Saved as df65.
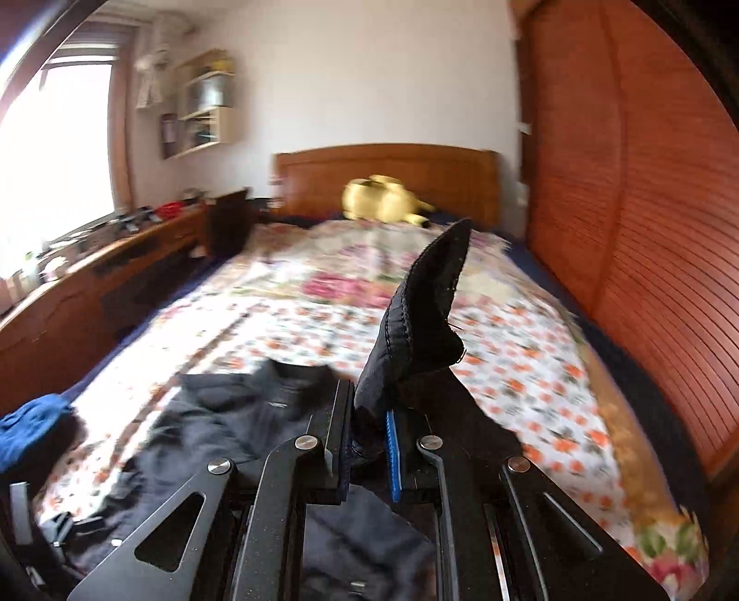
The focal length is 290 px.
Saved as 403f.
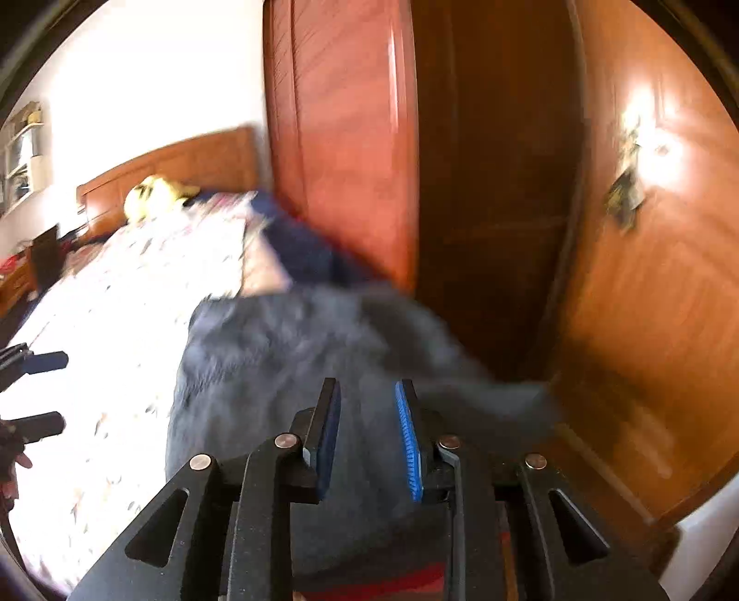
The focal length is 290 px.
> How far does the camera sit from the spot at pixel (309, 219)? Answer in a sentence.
The camera sees the spot at pixel (309, 219) at a depth of 1.068 m.
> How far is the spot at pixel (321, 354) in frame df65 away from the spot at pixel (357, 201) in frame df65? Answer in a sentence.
The distance separating the spot at pixel (321, 354) in frame df65 and the spot at pixel (357, 201) in frame df65 is roughly 1.119 m.
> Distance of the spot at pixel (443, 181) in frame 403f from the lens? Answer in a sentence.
The spot at pixel (443, 181) in frame 403f is at a depth of 0.493 m.
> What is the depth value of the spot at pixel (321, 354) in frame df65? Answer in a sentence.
The estimated depth of the spot at pixel (321, 354) in frame df65 from the camera is 0.518 m.
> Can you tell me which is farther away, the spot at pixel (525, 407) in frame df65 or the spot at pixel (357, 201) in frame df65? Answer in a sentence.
Of the spot at pixel (525, 407) in frame df65 and the spot at pixel (357, 201) in frame df65, the more distant from the viewpoint is the spot at pixel (357, 201) in frame df65.
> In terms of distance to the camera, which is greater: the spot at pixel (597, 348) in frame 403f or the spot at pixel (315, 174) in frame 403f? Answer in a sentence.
Between the spot at pixel (597, 348) in frame 403f and the spot at pixel (315, 174) in frame 403f, the one lying at greater depth is the spot at pixel (315, 174) in frame 403f.
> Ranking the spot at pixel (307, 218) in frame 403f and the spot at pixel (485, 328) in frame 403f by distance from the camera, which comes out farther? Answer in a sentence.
Depth comparison of the spot at pixel (307, 218) in frame 403f and the spot at pixel (485, 328) in frame 403f: the farther is the spot at pixel (307, 218) in frame 403f.
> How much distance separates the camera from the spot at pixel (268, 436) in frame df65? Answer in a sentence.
The scene depth at the spot at pixel (268, 436) in frame df65 is 0.341 m.
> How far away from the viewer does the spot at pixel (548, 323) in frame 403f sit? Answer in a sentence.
The spot at pixel (548, 323) in frame 403f sits 0.822 m from the camera.
